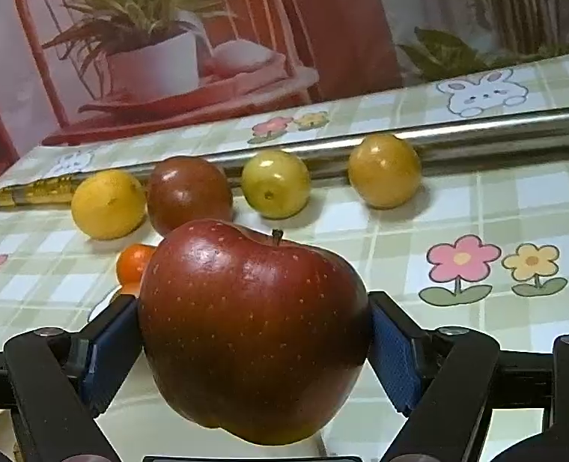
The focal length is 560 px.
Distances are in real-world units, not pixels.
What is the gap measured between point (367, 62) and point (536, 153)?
16.06 inches

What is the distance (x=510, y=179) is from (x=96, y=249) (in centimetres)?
31.8

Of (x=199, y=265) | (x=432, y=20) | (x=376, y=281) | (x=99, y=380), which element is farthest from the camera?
(x=432, y=20)

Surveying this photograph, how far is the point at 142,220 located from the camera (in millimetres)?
451

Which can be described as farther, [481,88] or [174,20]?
[174,20]

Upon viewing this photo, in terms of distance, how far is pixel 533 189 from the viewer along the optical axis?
326 millimetres

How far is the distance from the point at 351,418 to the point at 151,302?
0.485 feet

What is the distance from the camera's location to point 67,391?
3.03 inches

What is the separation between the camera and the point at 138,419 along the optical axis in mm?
251

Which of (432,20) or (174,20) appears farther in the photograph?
(174,20)

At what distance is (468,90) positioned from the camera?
1.538 ft

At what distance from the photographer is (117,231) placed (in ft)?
1.402

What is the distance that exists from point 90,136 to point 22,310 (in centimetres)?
52.2

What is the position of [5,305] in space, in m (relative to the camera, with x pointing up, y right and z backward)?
(-0.064, -0.222, -0.410)

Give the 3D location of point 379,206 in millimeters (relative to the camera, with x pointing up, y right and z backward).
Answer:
(15, 61, -358)

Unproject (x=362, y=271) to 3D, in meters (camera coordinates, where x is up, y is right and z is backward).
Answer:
(-0.024, 0.045, -0.323)

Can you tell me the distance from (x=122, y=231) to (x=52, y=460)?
38.1 centimetres

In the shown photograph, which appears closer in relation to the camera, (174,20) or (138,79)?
(174,20)

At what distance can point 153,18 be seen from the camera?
0.722 m

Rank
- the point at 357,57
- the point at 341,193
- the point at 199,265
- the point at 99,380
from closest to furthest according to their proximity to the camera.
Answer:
1. the point at 99,380
2. the point at 199,265
3. the point at 341,193
4. the point at 357,57

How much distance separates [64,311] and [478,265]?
28.0cm

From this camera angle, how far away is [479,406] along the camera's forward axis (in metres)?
0.076

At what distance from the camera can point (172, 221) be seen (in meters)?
0.374
